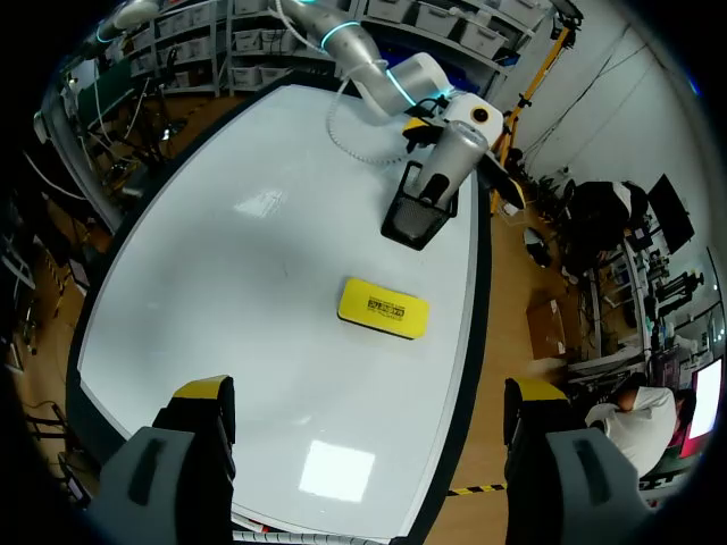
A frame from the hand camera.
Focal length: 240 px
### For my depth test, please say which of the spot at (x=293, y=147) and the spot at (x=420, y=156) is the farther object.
The spot at (x=420, y=156).

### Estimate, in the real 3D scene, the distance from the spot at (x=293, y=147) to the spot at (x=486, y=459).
1602 millimetres.

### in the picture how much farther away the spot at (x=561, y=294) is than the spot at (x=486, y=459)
603 millimetres.

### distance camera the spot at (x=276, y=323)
274 millimetres.

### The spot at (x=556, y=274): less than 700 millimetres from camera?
Nope.

